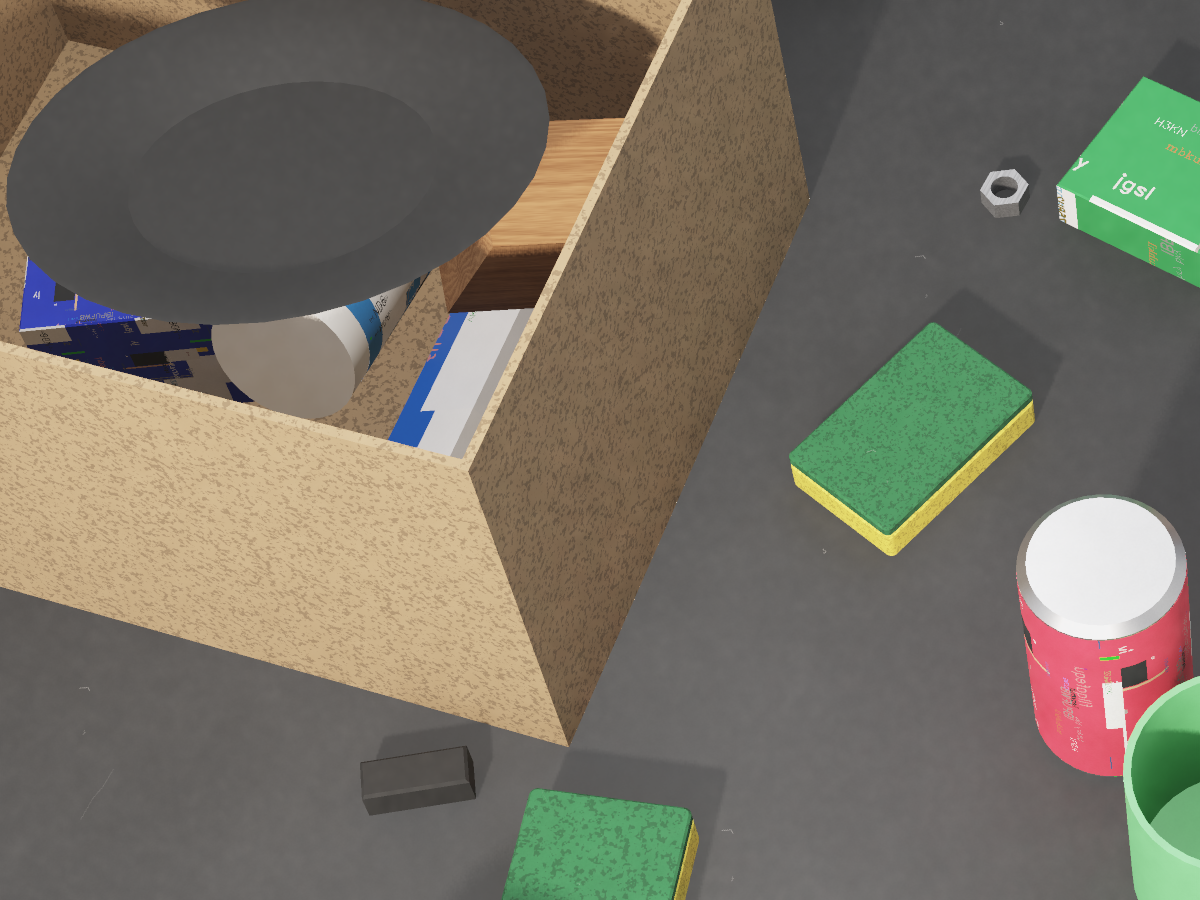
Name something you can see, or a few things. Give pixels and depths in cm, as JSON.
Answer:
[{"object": "block", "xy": [417, 780], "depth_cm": 150.3}, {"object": "plate", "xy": [277, 159], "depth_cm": 151.1}]

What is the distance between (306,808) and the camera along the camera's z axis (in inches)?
60.05

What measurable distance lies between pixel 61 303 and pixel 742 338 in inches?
12.07

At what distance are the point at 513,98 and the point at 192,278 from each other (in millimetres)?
161

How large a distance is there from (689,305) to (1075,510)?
0.710ft

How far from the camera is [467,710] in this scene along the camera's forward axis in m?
1.529

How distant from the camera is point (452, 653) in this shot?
148.5cm

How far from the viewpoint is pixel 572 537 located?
57.60 inches

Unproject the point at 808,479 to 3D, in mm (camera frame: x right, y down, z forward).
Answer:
(91, 13, 1554)

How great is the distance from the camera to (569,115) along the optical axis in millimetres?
1667

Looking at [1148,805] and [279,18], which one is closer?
[1148,805]

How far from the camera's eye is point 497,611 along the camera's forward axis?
143.3 cm

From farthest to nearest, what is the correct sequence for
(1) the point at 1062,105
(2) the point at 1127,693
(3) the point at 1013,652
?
(1) the point at 1062,105
(3) the point at 1013,652
(2) the point at 1127,693

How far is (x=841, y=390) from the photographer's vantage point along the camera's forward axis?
5.237ft

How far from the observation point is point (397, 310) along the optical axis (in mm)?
1490

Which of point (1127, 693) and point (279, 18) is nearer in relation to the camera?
point (1127, 693)

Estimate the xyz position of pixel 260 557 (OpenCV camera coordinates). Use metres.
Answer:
(-0.141, 0.045, 1.478)

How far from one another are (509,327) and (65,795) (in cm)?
28.2
